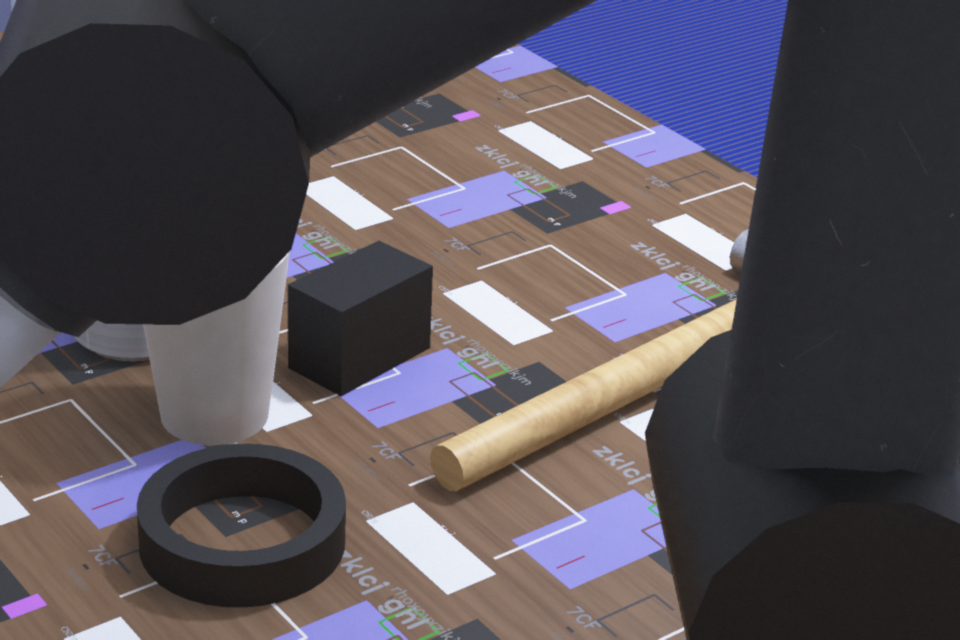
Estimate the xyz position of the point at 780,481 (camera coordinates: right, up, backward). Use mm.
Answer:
(93, -50, -624)

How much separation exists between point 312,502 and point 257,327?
0.305ft

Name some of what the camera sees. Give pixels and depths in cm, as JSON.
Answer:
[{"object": "block", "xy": [359, 317], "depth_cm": 106.4}]

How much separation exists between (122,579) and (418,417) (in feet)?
0.650

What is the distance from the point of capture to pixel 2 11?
2.381 m

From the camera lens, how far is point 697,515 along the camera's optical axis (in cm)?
64.3

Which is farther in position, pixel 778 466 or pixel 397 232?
pixel 397 232

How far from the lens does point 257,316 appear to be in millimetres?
996

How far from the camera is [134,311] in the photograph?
2.069 feet

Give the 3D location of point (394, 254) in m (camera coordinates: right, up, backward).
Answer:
(-0.047, 0.036, -1.107)

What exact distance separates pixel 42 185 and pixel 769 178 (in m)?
0.219

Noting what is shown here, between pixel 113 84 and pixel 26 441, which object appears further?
pixel 26 441

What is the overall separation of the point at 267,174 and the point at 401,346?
0.498 metres

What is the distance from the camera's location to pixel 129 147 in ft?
1.974

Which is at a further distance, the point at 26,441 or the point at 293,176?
the point at 26,441

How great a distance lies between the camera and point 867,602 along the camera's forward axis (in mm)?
625

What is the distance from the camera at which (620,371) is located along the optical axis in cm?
106.6

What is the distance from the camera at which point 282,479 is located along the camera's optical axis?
987 mm
